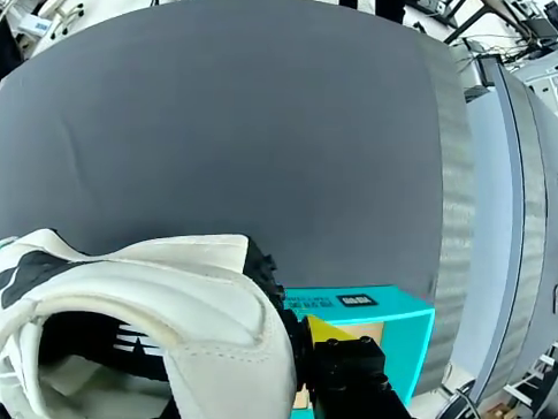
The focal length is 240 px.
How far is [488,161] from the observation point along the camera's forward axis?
62.6 cm

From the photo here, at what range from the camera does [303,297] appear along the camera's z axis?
358mm

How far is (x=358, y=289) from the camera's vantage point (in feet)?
1.313

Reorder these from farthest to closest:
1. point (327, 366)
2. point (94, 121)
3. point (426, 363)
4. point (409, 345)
point (426, 363) > point (94, 121) > point (409, 345) > point (327, 366)

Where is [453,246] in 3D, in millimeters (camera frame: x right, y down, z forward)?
(392, 79, 439)

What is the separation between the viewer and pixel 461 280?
441 mm

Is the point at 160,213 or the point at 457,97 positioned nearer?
the point at 160,213

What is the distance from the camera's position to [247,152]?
1.343 ft

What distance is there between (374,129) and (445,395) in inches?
58.38

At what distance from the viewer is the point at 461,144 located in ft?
1.470

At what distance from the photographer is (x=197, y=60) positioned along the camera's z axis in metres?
0.406

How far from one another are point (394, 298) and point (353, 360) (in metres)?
0.323

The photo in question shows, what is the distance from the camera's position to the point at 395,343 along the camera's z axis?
1.189ft

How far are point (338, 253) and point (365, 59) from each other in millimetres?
418

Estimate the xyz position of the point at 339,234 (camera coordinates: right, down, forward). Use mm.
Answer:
(107, 43, 416)

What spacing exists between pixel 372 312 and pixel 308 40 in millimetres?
522

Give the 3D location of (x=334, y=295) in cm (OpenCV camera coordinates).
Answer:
(9.0, 13.9, 37.2)

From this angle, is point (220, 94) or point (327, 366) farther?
point (220, 94)

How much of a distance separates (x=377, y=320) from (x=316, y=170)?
26.3 centimetres

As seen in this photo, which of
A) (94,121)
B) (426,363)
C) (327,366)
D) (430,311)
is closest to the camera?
(327,366)

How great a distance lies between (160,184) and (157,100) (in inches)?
6.73

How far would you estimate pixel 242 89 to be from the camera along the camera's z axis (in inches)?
16.21
